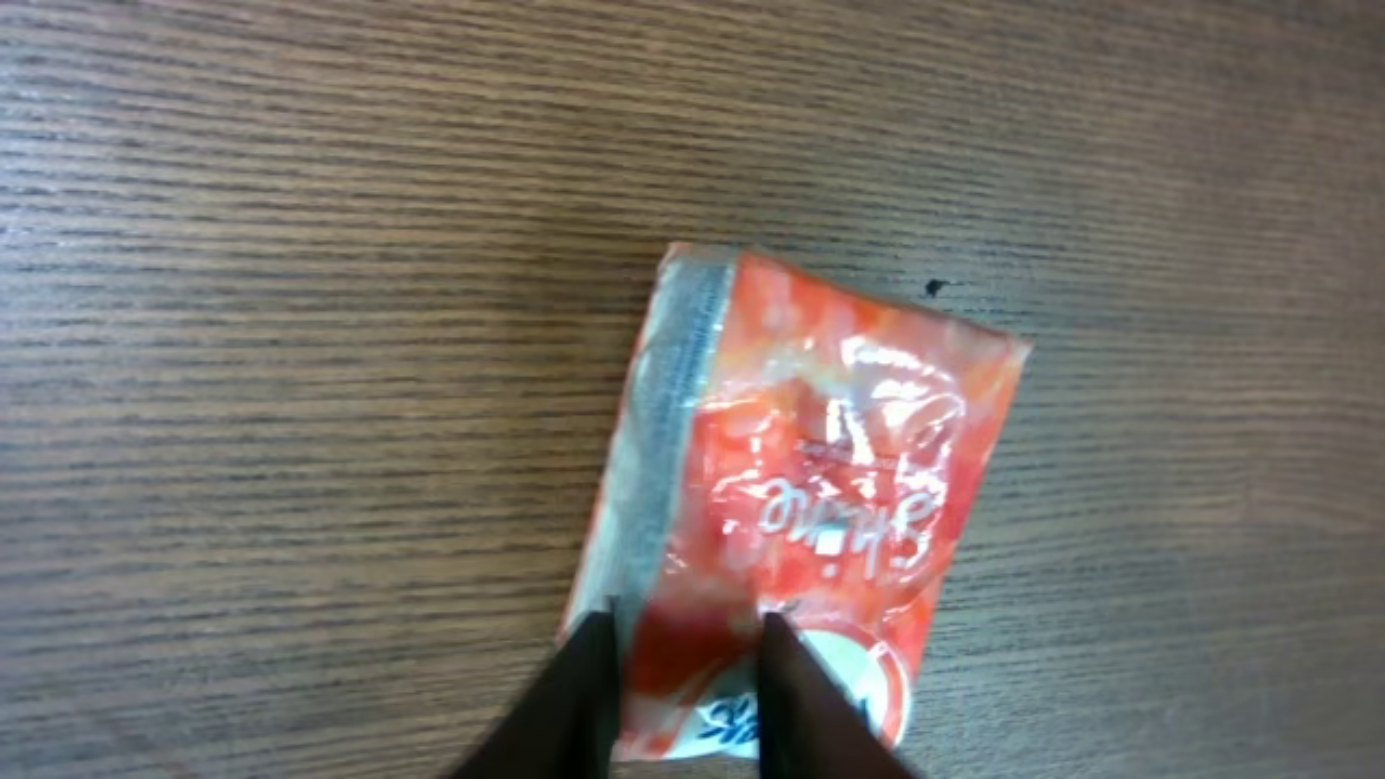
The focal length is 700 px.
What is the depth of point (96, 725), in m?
0.10
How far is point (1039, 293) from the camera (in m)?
0.13
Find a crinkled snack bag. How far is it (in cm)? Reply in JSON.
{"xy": [819, 397], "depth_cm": 8.7}
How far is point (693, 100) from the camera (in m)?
0.11
